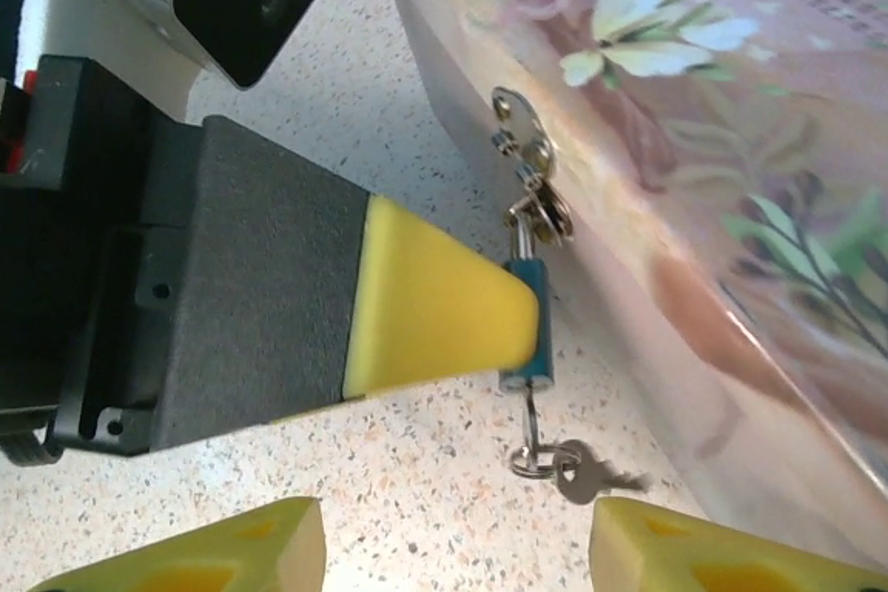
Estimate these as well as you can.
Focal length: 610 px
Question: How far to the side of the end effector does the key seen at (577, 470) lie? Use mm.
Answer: Right: 41 millimeters

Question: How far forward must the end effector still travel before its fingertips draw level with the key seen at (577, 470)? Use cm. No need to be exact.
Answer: 9 centimeters

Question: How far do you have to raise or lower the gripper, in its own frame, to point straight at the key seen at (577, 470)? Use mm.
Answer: Down: 67 millimeters

